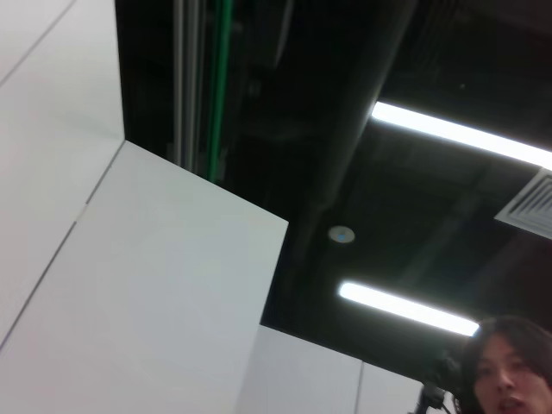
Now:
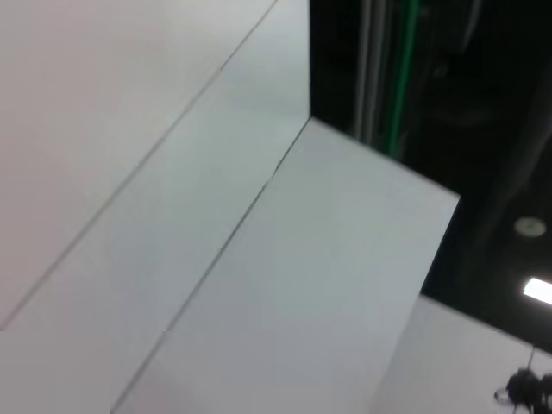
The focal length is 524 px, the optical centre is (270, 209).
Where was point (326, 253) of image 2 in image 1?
[154, 297]
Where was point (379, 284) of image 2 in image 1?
[215, 324]
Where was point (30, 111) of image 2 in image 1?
out of view
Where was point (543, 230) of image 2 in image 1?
[353, 237]
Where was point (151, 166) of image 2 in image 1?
out of view
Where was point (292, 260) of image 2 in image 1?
[114, 310]
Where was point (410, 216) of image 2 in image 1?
[241, 245]
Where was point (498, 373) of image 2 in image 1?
[332, 388]
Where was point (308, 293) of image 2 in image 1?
[135, 348]
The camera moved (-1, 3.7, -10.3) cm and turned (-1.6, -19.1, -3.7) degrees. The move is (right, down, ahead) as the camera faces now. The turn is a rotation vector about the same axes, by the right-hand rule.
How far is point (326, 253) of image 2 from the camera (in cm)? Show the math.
Match in image 1: (154, 297)
Lens distortion: small
Corrected for the turn = (154, 297) rotated by (1.6, 19.1, 3.7) degrees = (326, 279)
Parallax in y = 279 − 253 = 26 px
Pixels from centre = 279 − 209 = 70 px
Depth = (focal length × move down − pixels from centre × move ahead) / parallax = (524 × 3.7 − 70 × (-10.3)) / 26 = (1938.8 − (-721)) / 26 = 2659.8 / 26 = 102.3 cm
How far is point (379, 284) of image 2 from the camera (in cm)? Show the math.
Match in image 1: (215, 324)
Lens distortion: small
Corrected for the turn = (215, 324) rotated by (1.6, 19.1, 3.7) degrees = (385, 313)
Parallax in y = 313 − 284 = 29 px
Pixels from centre = 313 − 209 = 104 px
Depth = (focal length × move down − pixels from centre × move ahead) / parallax = (524 × 3.7 − 104 × (-10.3)) / 29 = (1938.8 − (-1071.2)) / 29 = 3010 / 29 = 103.8 cm
